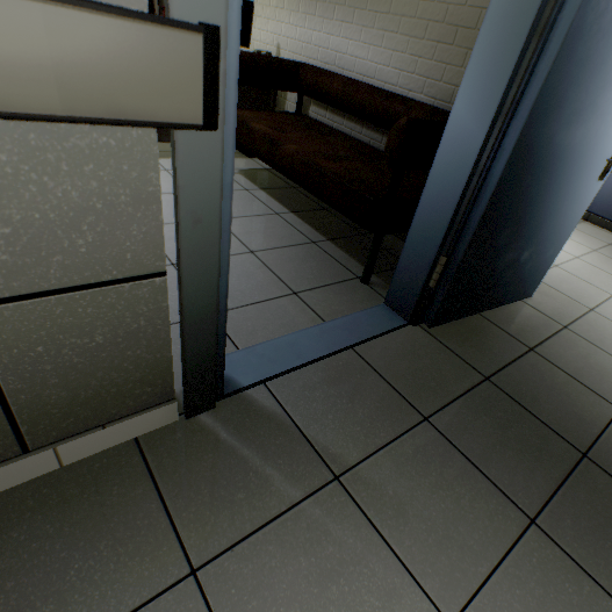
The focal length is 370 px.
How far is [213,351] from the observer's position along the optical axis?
4.08 ft

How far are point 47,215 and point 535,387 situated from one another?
2064mm

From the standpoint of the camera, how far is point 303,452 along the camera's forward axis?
4.32ft

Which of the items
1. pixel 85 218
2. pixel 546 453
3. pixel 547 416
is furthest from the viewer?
pixel 547 416

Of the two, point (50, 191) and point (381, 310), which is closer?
point (50, 191)

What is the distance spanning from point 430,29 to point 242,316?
2.28 metres

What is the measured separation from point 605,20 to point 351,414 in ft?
5.72

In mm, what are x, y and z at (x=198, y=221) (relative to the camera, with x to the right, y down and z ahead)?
(-264, -207, 956)

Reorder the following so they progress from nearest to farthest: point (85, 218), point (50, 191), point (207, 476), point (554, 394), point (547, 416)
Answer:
point (50, 191) → point (85, 218) → point (207, 476) → point (547, 416) → point (554, 394)

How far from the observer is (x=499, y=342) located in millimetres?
2080

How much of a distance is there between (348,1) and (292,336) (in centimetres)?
282

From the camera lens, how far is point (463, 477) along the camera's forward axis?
1322 millimetres

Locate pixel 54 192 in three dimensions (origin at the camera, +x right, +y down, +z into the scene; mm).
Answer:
(-493, -222, 783)

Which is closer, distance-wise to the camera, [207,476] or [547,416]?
[207,476]

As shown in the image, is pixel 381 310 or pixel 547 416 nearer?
pixel 547 416

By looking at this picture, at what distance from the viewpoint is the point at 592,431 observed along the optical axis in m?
1.61

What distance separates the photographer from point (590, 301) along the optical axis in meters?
2.73

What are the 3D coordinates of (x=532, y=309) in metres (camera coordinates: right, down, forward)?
(1.57, 0.03, 2.47)

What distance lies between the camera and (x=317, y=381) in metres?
1.61

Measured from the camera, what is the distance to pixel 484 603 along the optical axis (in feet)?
3.28

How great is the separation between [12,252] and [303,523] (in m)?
1.02

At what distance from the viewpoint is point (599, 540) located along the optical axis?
1.19 meters

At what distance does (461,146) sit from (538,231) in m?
0.82
